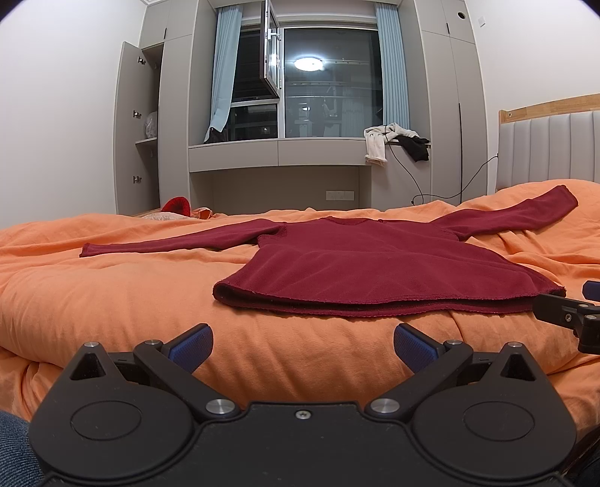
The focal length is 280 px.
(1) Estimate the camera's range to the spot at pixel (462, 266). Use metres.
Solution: 0.334 metres
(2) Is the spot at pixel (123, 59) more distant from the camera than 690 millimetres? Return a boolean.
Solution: true
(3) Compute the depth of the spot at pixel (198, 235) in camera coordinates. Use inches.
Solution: 24.0 inches
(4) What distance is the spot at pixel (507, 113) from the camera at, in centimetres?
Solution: 125.9 centimetres
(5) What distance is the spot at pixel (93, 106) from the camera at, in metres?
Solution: 1.351 metres
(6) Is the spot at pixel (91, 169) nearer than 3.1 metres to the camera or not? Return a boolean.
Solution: true
